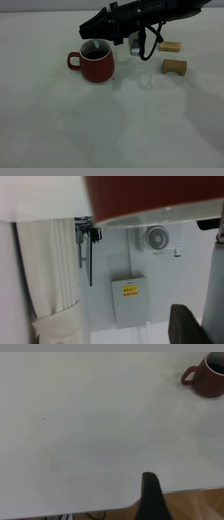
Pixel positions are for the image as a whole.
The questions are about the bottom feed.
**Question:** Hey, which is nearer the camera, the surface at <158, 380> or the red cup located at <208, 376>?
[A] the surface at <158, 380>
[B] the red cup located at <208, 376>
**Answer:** B

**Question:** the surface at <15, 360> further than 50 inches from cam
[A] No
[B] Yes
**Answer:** A

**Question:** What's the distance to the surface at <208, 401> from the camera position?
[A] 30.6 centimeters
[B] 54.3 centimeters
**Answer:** B

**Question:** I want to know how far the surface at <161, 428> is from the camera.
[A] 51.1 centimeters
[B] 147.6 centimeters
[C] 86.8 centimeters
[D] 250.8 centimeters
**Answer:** A

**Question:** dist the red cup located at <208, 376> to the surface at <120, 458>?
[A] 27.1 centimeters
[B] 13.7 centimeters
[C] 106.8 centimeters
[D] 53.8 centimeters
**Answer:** A

